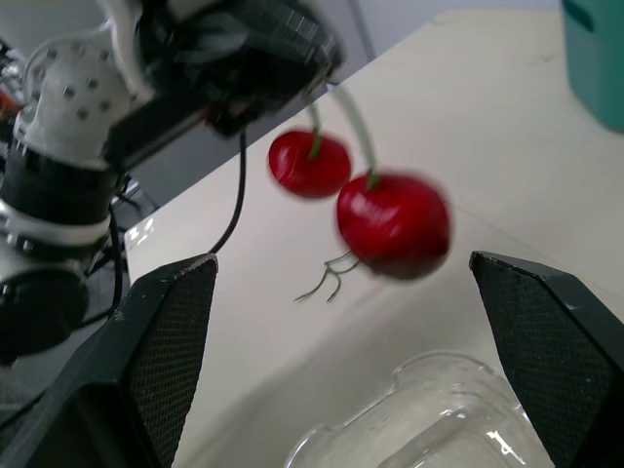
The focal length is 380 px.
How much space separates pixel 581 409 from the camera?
0.062 meters

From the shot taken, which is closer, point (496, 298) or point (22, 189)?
point (496, 298)

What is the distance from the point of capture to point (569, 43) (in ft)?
1.293

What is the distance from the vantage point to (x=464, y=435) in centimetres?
25.5

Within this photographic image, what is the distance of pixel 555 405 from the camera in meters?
0.068

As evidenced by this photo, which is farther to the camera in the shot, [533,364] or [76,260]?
[76,260]

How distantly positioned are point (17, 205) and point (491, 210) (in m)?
0.375

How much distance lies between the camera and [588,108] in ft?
1.315

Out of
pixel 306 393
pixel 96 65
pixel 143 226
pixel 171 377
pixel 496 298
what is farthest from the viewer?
pixel 143 226

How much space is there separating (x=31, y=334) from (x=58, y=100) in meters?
0.146

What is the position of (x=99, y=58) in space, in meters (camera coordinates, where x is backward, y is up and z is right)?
(-0.187, 0.087, -0.105)

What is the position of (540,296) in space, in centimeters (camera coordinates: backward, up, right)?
(-7.2, -1.2, 4.3)

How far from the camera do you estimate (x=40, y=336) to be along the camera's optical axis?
0.242m

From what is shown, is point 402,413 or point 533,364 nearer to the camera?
point 533,364

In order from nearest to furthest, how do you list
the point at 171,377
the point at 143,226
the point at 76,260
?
the point at 171,377 → the point at 76,260 → the point at 143,226

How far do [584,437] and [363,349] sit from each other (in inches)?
10.82

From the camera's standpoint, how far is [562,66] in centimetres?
47.2

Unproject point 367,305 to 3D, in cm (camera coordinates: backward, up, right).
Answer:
(-35.7, -6.6, 5.0)

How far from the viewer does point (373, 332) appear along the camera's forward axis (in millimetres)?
335

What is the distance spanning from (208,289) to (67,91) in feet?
0.540

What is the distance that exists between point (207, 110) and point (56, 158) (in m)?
0.130

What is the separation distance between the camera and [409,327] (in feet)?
1.060

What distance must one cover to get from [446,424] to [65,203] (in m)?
0.286
